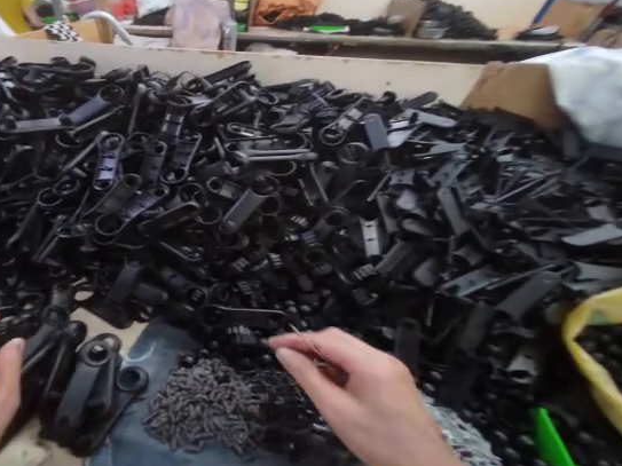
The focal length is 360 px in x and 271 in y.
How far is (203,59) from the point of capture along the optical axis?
1.556 ft

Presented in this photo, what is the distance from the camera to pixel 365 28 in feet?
7.88

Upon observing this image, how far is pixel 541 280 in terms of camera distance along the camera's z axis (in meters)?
0.43

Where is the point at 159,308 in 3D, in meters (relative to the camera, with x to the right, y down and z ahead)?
(-0.175, 0.118, 0.398)

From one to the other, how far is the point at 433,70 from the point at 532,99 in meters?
0.15

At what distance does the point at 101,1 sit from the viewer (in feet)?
2.44

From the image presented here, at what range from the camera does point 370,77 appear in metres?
0.55

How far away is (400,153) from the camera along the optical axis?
0.49m

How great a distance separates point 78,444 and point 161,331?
15.0cm

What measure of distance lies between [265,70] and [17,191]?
40.5 centimetres

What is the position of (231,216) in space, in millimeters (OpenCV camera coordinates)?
(-87, -23, 386)

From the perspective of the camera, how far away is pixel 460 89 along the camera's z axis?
57.8 centimetres

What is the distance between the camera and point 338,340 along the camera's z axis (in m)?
0.31

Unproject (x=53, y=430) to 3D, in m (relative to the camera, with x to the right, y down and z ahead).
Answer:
(-0.203, 0.212, 0.254)

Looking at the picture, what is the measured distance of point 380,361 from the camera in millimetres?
291

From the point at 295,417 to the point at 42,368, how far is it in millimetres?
241
